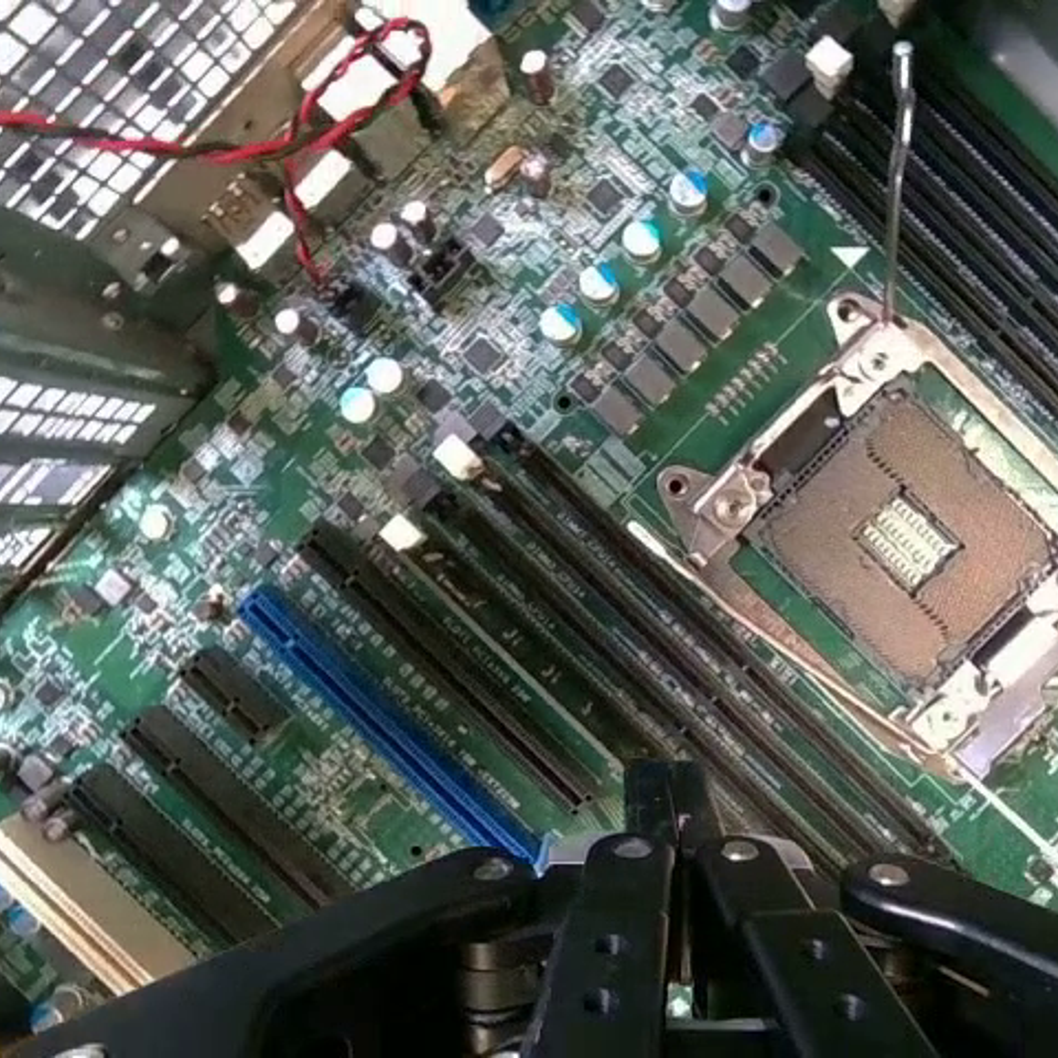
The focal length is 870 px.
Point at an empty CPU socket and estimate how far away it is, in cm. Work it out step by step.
Pixel: (909, 532)
Edges: (815, 450), (997, 626)
Apparent size = √((997 − 815)² + (626 − 450)²) = 253 px
Physical size ≈ 5.9 cm
Distance = focal length × physical size / apparent size = 870 × 5.9 / 253 = 20.3 cm
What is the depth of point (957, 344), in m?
0.201
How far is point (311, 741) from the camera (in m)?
0.209
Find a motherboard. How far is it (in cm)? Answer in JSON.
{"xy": [622, 331], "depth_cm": 20.2}
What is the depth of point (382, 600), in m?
0.197
